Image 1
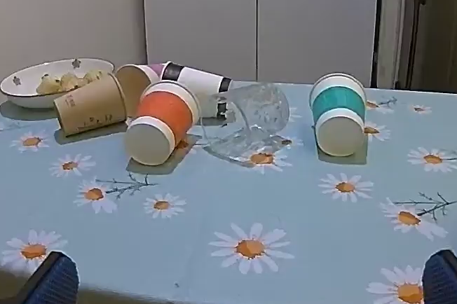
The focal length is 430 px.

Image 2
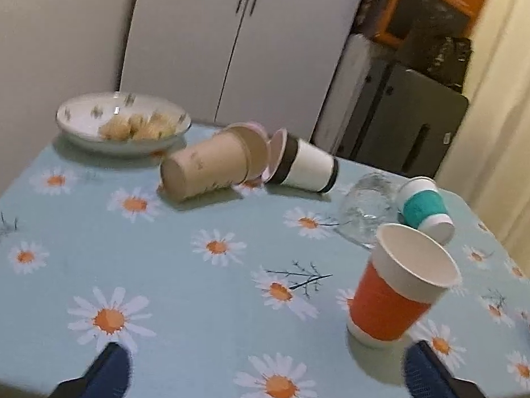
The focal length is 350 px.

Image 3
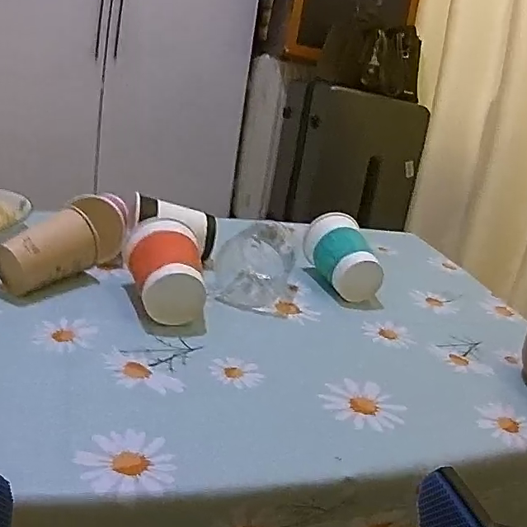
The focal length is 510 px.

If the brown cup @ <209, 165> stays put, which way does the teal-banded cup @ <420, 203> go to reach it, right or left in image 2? Left
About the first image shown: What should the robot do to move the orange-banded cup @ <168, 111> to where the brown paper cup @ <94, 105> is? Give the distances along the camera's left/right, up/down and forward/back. 0.110 m to the left, then 0.013 m up, then 0.057 m forward
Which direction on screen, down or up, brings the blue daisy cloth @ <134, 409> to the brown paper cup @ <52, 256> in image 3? Up
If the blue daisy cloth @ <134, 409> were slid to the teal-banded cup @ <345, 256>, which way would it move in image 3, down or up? Up
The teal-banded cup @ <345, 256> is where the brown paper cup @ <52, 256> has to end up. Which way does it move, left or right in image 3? Right
